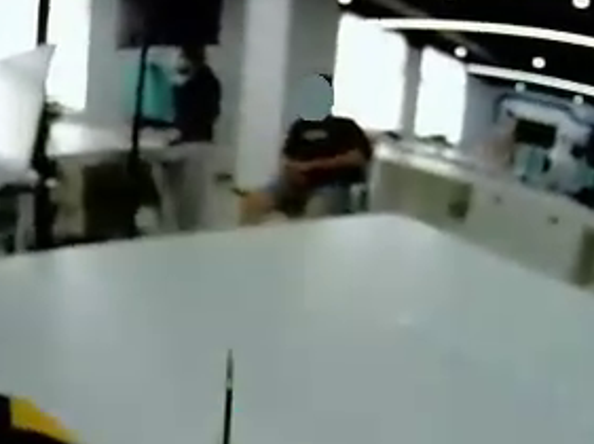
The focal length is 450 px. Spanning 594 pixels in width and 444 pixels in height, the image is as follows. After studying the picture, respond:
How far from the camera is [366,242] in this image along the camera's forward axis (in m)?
0.967

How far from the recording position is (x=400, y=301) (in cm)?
67.2

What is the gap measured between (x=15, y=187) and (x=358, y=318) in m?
0.592

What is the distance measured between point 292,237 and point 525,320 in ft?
1.563

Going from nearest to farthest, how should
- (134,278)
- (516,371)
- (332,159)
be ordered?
(516,371) → (134,278) → (332,159)

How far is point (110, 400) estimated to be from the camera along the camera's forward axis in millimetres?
349

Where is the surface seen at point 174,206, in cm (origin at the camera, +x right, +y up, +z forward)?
(-64.2, 8.9, 230.8)

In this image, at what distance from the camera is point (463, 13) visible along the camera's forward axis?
172.46 inches

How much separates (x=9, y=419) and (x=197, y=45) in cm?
177.0

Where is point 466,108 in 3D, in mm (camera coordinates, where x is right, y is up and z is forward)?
(2397, 1605, 5856)

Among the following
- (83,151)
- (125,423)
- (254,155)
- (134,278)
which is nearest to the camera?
(125,423)

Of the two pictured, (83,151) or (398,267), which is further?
(83,151)

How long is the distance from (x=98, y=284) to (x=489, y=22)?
5.068 m

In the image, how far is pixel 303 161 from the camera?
2.468 meters

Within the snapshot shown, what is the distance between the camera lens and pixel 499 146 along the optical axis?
15.585ft

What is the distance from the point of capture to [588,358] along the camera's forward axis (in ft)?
1.867

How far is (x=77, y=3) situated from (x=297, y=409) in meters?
4.196

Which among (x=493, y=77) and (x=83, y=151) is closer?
(x=83, y=151)

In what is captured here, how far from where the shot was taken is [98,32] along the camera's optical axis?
3595 millimetres

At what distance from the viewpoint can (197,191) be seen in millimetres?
2379

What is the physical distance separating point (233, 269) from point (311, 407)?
34.5 centimetres

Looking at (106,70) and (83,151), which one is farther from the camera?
(106,70)

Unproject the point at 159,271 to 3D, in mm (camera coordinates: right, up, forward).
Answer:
(-204, -73, 645)
